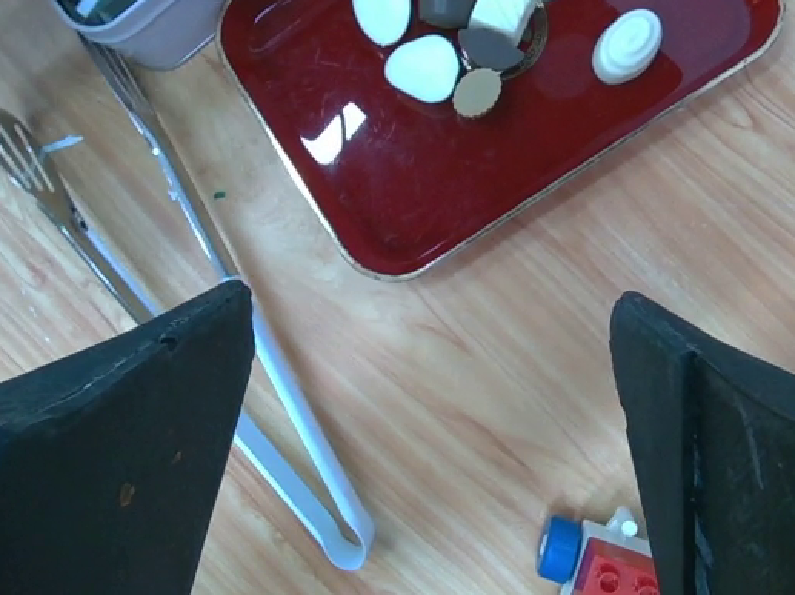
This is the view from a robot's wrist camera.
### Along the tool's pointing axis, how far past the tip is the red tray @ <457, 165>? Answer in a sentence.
Ignoring sideways offset, the red tray @ <457, 165> is ahead of the fingertips along the approach axis by 148 millimetres.

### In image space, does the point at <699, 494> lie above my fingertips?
No.

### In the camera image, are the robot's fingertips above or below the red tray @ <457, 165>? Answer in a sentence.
In the camera image, the robot's fingertips are below the red tray @ <457, 165>.

